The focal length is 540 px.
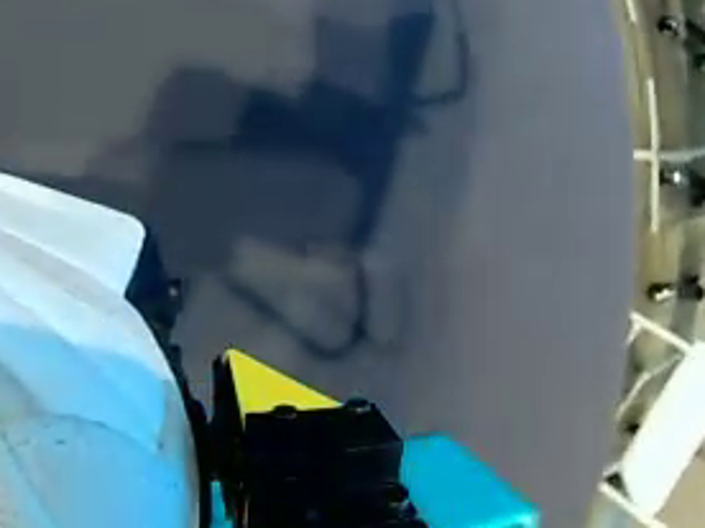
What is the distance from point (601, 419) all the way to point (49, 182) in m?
0.581

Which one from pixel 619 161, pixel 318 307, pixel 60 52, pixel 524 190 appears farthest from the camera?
pixel 619 161

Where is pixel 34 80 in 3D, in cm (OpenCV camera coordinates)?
(-22.2, -12.7, 31.7)

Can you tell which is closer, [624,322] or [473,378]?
[473,378]

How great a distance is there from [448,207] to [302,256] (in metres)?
0.126

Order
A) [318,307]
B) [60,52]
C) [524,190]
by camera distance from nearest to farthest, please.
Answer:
[60,52] → [318,307] → [524,190]

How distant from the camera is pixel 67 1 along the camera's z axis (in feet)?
1.036

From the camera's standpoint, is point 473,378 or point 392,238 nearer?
point 392,238

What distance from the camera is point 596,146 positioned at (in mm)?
487

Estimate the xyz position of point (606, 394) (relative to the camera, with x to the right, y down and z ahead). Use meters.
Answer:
(0.283, 0.150, 0.532)

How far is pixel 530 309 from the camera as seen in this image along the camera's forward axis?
1.562ft

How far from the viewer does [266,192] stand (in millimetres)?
383

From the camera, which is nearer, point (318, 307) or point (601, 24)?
point (318, 307)

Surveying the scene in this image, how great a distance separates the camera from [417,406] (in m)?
0.449

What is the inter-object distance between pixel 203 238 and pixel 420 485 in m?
0.244

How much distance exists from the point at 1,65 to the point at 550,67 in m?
0.468

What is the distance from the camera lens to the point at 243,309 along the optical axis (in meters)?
0.389

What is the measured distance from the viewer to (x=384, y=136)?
409 mm

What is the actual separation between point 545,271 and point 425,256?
0.130 m

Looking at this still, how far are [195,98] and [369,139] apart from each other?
13.4cm

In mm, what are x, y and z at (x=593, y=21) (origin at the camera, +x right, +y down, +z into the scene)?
(264, -220, 477)

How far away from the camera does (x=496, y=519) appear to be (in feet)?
1.068

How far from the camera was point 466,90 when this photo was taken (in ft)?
1.409
